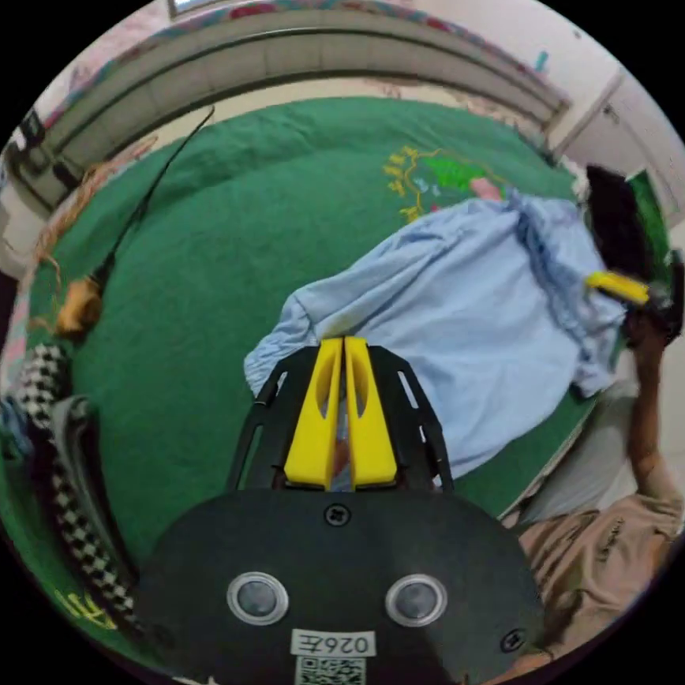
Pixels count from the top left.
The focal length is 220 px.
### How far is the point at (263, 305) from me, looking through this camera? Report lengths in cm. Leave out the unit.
21.3

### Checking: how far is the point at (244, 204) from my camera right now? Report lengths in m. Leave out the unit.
0.241

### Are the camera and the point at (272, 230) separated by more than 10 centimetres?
Yes.

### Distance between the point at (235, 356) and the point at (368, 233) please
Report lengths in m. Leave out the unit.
0.200

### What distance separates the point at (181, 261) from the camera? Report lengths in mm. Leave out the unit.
218

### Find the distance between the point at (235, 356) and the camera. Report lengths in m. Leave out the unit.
0.199

